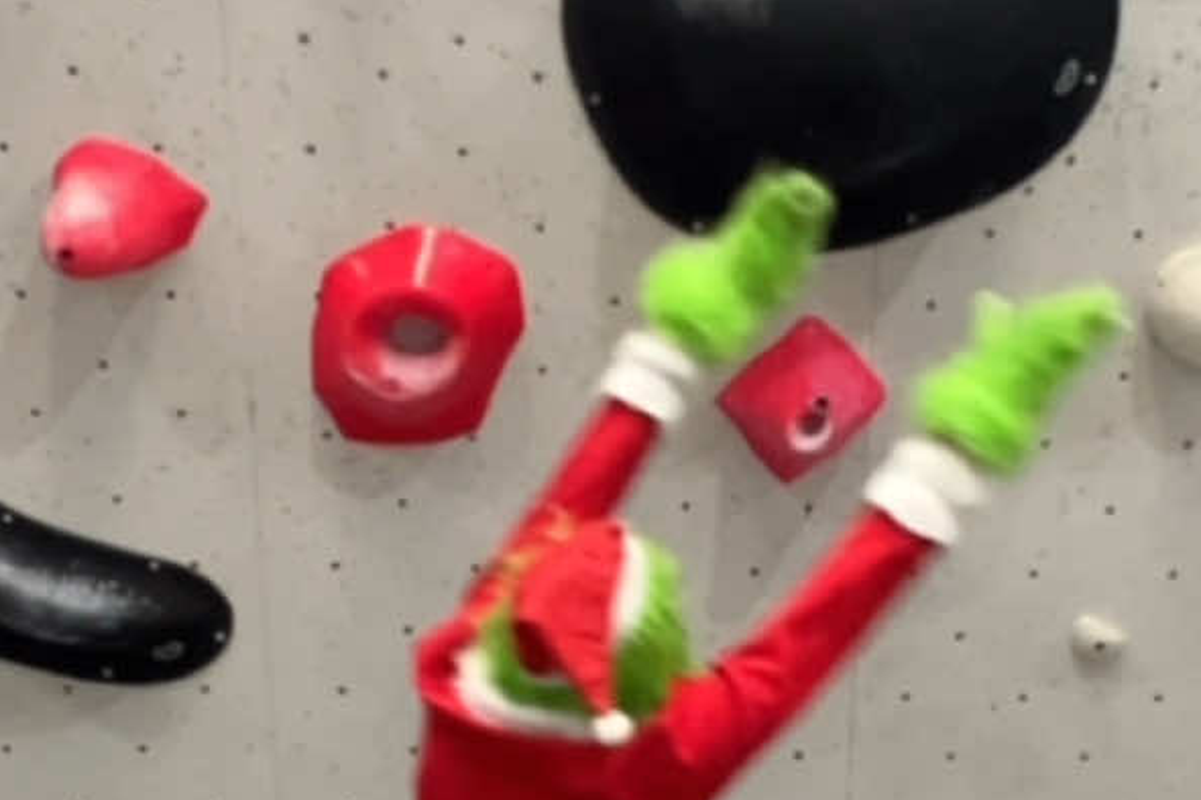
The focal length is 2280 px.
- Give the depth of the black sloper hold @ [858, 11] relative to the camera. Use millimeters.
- 3354mm
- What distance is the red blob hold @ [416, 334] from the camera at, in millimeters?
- 3587mm
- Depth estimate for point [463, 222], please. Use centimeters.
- 357cm
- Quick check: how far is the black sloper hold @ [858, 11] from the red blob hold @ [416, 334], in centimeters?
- 85cm
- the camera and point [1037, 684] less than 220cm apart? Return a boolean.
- false
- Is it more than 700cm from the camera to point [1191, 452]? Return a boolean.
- false
